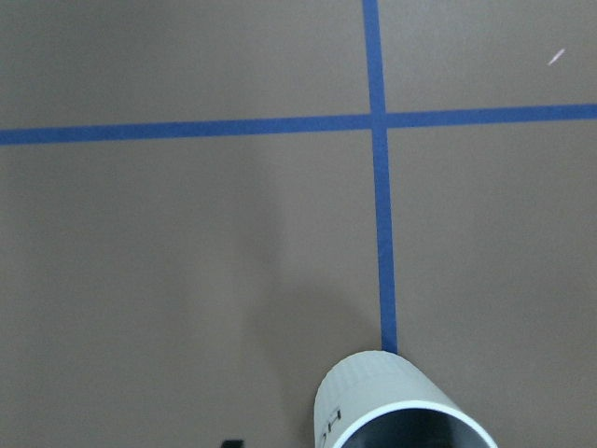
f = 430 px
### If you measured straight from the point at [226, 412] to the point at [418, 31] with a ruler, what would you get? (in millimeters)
approximately 272 mm

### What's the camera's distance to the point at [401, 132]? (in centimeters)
approximately 27.7 cm

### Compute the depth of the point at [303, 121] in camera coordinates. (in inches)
approximately 10.9 in

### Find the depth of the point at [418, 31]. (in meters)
approximately 0.278 m

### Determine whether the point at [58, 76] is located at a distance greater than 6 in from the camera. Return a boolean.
true

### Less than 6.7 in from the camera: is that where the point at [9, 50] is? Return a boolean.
false

